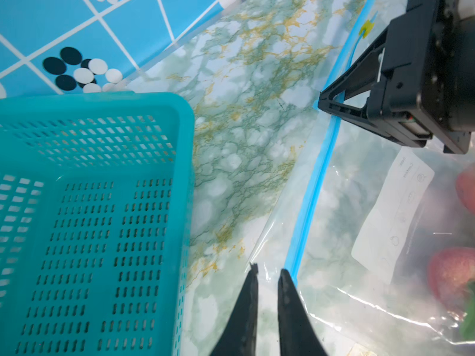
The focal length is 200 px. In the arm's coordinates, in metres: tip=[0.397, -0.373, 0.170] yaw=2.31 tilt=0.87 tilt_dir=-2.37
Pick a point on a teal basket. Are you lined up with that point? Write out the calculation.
Teal basket: pixel (83, 178)
Where the gripper would land if lowered vertically: (268, 267)
Error right in the picture ≈ -0.263 m
Error up in the picture ≈ 0.107 m
Picture right, in the arm's axes = (cos(yaw), sin(yaw)) = (cos(2.31), sin(2.31)) = (-0.674, 0.739)
Picture up, in the arm's axes = (-sin(yaw), cos(yaw)) = (-0.739, -0.674)
Move = error right · picture right + error up · picture up = -0.263 · (-0.674, 0.739) + 0.107 · (-0.739, -0.674) = (0.098, -0.266) m
Goal = tip + move = (0.397, -0.373) + (0.098, -0.266) = (0.495, -0.639) m
Length of the move = √(0.098² + (-0.266)²) = 0.283 m
Lined up (within 0.02 m)? 0.283 ≥ 0.02, so no
